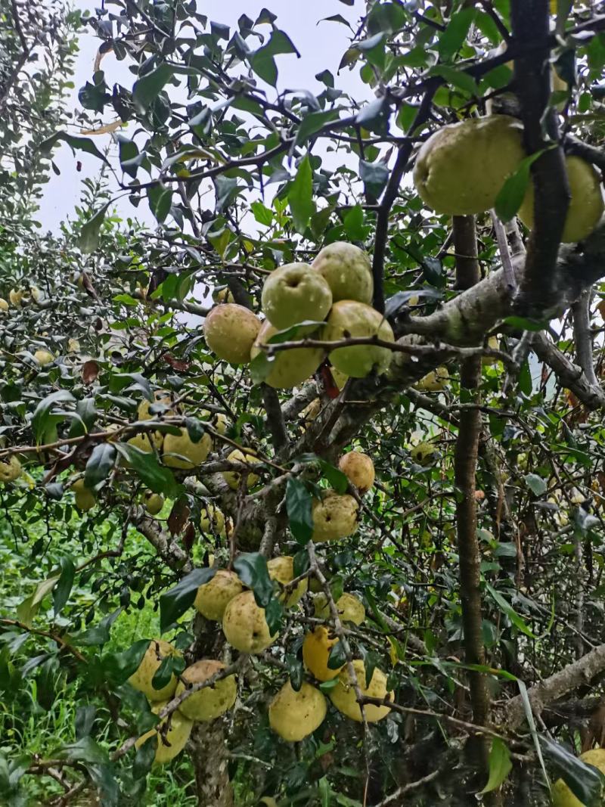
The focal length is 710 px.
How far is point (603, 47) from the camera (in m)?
0.45
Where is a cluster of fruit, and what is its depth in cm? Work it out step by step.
Location: (318, 314)
Edge pixels: (207, 343), (370, 304)
Span in pixels = √((370 − 207)² + (343 − 304)²) = 168 px
Physical span ≈ 14.7 cm
Depth = focal length × physical span ÷ span in pixels = 710 × 14.7 ÷ 168 = 62.1 cm
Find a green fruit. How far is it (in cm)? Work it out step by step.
Location: (469, 164)
Edge pixels: (423, 199), (521, 123)
Span in pixels = √((521 − 423)² + (199 − 123)²) = 124 px
Physical span ≈ 9.4 cm
Depth = focal length × physical span ÷ span in pixels = 710 × 9.4 ÷ 124 = 53.8 cm
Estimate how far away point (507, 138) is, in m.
0.52
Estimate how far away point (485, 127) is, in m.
0.52
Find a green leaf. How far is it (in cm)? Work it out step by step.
Location: (302, 195)
Edge pixels: (300, 233), (305, 154)
Span in pixels = √((305 − 300)² + (233 − 154)²) = 79 px
Physical span ≈ 6.1 cm
Depth = focal length × physical span ÷ span in pixels = 710 × 6.1 ÷ 79 = 54.8 cm
